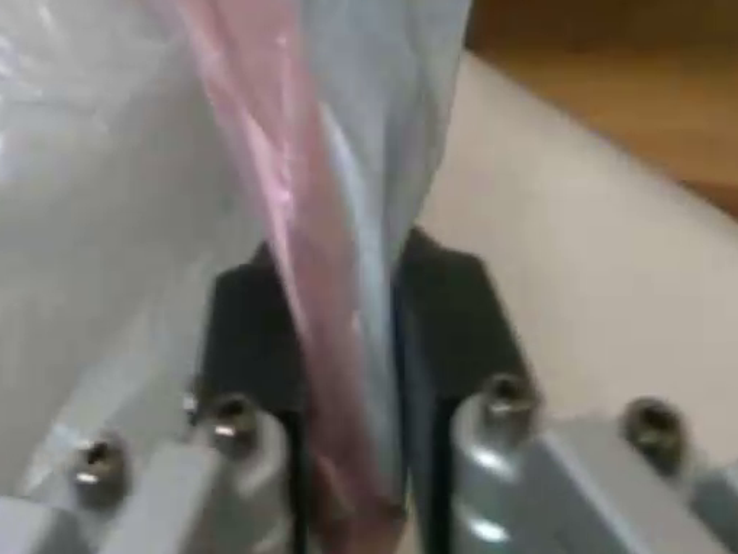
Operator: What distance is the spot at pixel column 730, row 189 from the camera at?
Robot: 17.9 in
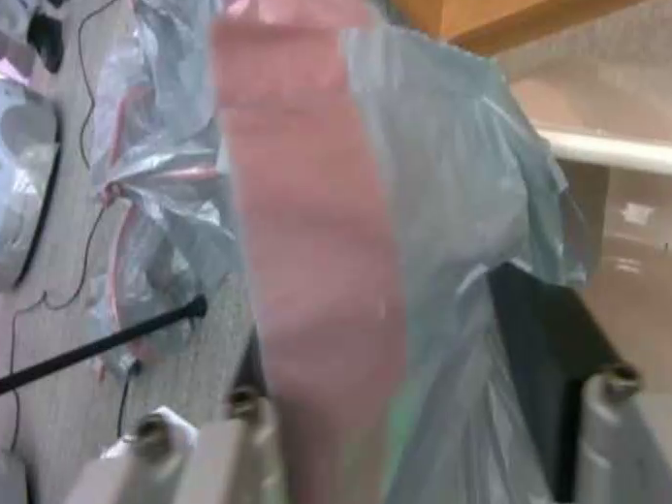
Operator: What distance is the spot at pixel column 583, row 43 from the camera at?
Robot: 20.2 in
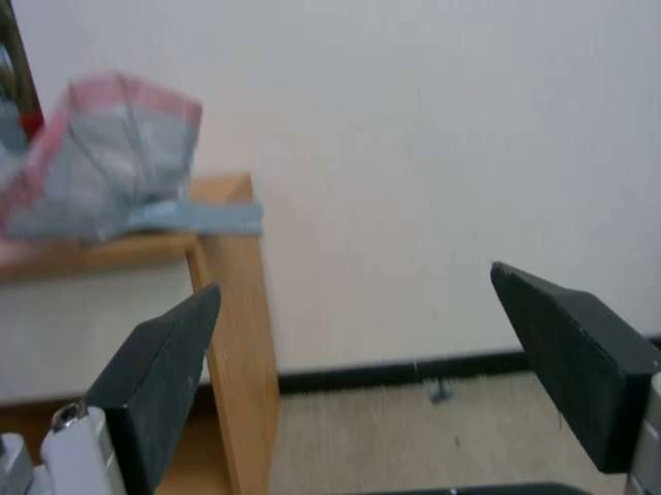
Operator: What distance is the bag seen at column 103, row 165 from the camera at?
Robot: 15.7 in
